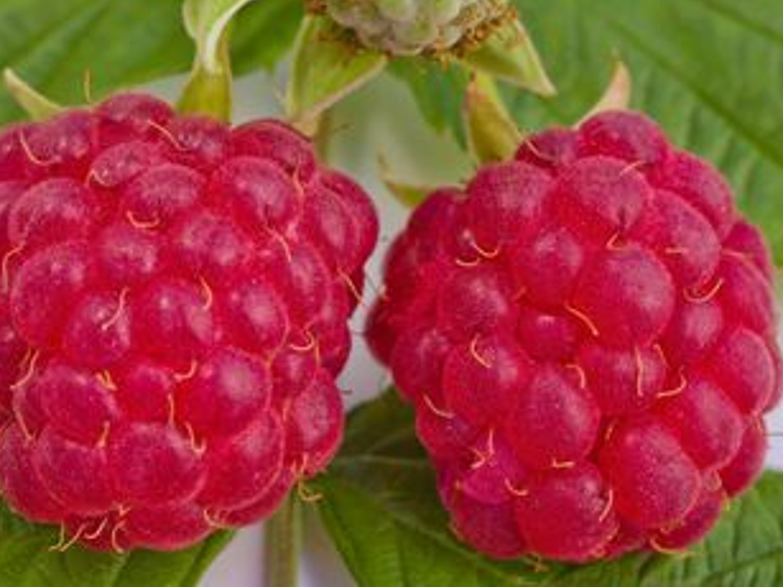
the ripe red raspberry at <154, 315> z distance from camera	12.8 centimetres.
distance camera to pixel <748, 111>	15.9 centimetres.
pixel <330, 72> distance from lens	14.3 centimetres.
